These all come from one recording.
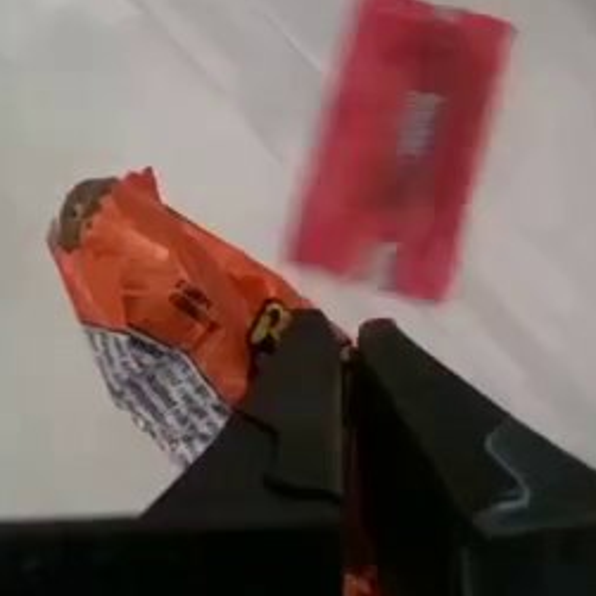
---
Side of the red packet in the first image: right.
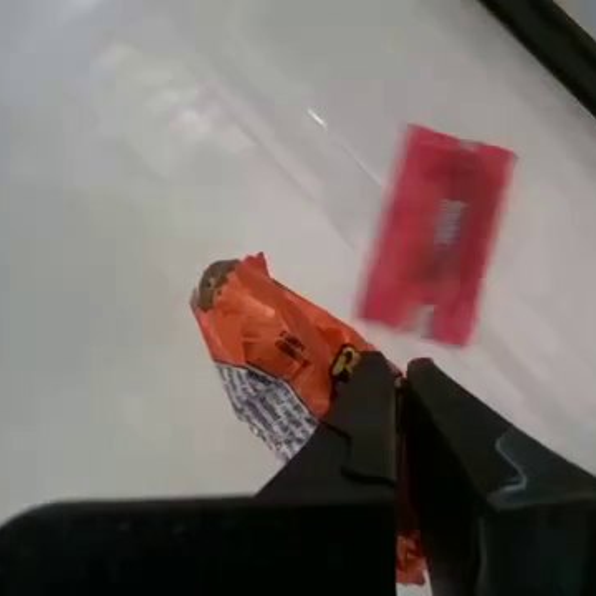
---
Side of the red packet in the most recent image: right.
